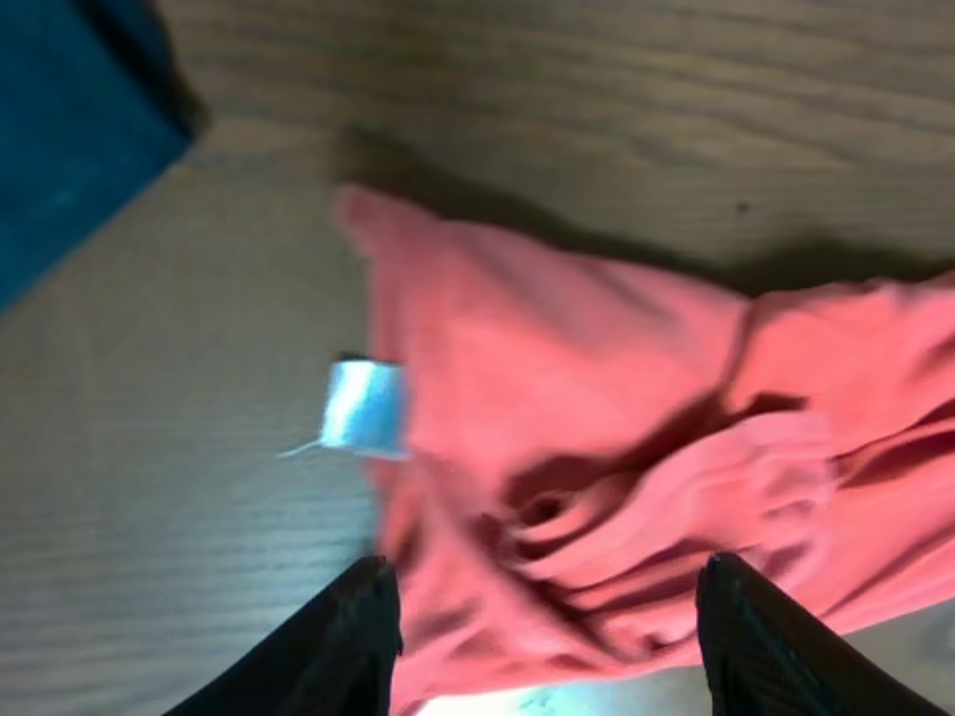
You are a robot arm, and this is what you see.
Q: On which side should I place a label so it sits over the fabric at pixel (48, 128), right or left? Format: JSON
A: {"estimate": "left"}
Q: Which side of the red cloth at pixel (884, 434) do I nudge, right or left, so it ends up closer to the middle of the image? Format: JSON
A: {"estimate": "right"}
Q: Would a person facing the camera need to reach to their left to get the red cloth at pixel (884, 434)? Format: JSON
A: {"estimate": "yes"}
